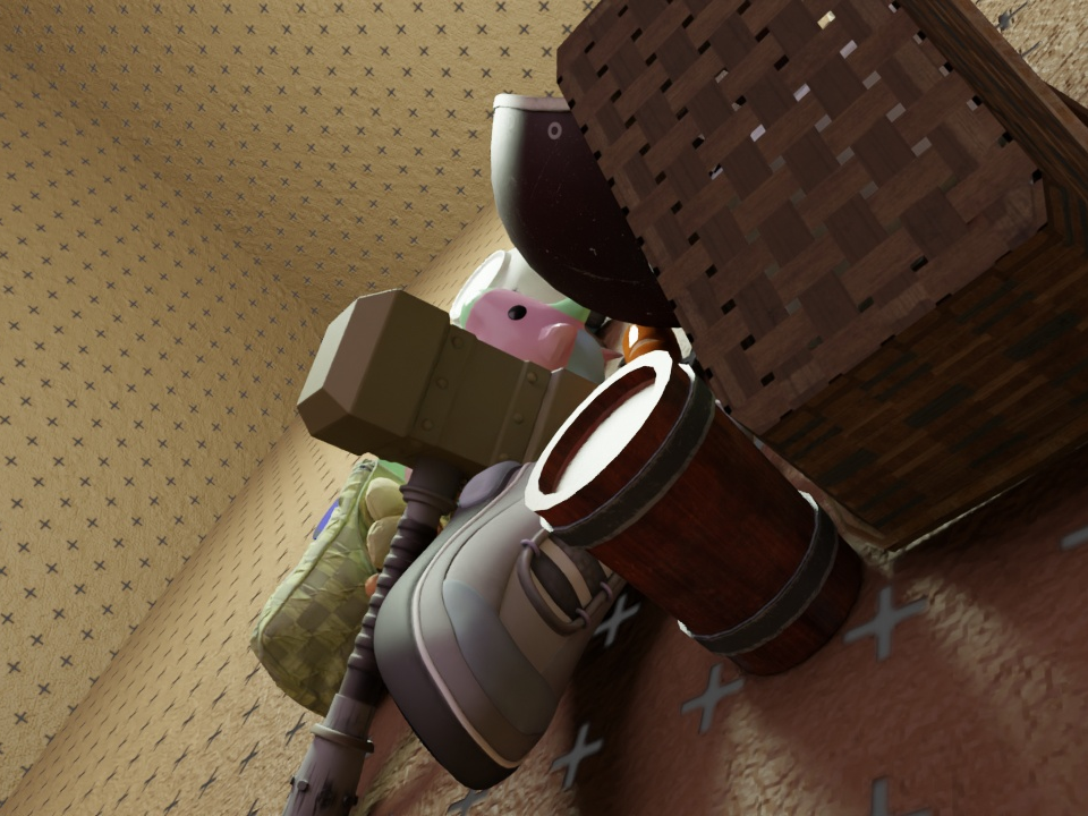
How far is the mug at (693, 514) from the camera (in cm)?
41.9
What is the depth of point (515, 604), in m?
0.435
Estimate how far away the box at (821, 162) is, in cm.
57.4
